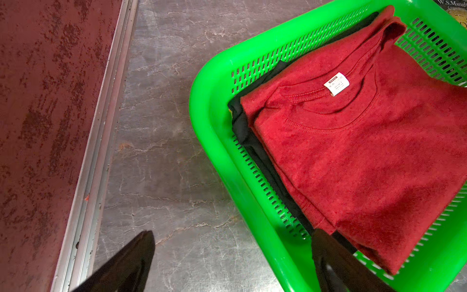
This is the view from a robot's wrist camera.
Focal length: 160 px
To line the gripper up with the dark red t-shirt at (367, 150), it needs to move 6.8 inches to the right.
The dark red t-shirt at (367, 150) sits 8.2 inches from the camera.
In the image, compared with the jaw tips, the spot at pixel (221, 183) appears higher.
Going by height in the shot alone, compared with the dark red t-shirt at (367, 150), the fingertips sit lower.
